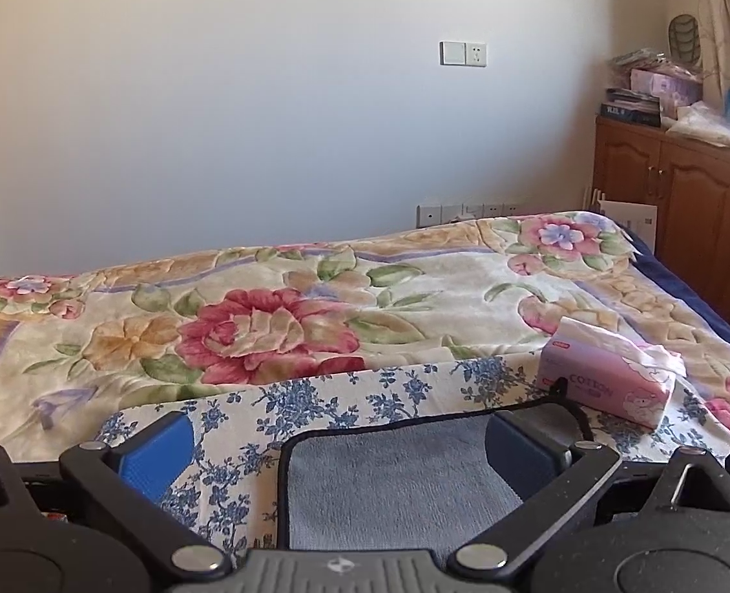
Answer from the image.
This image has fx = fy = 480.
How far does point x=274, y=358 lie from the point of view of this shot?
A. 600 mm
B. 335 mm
A.
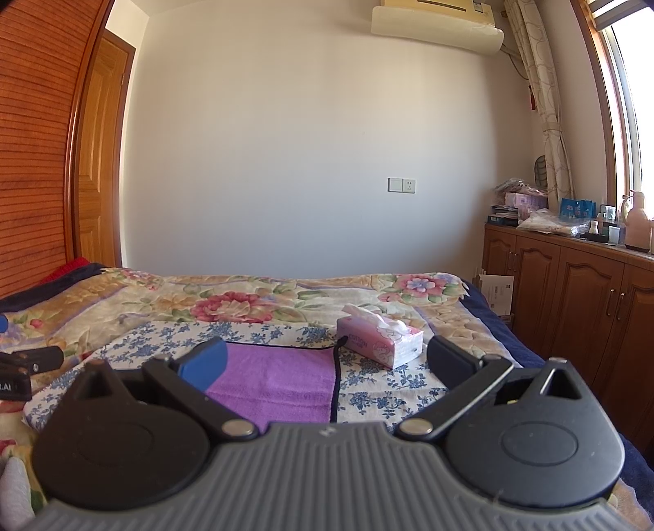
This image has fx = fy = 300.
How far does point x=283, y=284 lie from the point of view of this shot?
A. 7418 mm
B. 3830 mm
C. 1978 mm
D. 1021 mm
D.
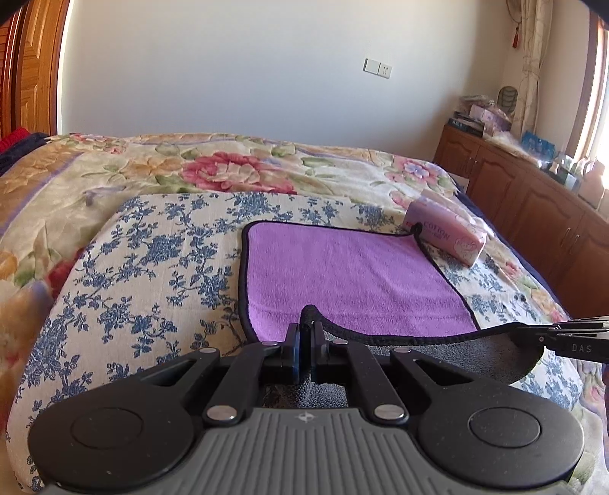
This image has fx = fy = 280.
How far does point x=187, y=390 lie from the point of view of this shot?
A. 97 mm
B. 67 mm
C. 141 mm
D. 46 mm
B.
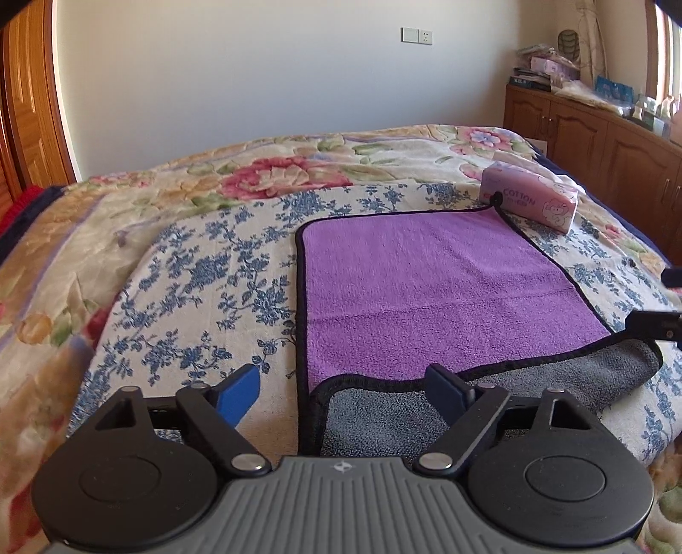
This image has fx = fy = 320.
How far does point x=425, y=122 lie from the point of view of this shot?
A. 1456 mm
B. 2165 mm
A.
